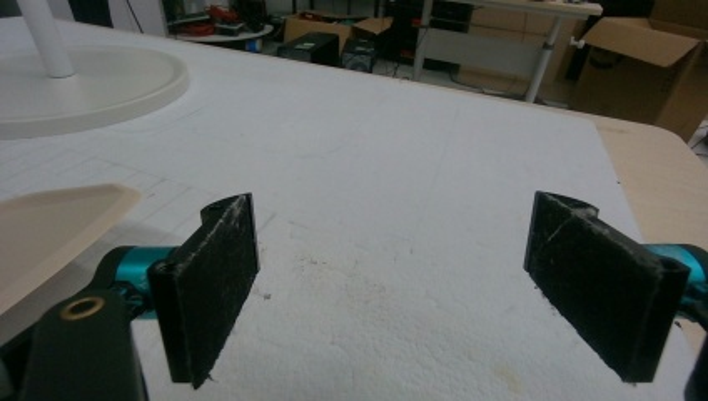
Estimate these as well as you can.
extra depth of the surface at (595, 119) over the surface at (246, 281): 31.2 centimetres
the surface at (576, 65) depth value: 218.4 centimetres
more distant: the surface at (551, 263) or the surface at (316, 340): the surface at (316, 340)
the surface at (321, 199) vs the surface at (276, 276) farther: the surface at (321, 199)
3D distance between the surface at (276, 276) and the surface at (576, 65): 259.3 centimetres
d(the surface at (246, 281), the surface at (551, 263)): 7.6 centimetres
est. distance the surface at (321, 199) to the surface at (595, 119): 35.6 centimetres
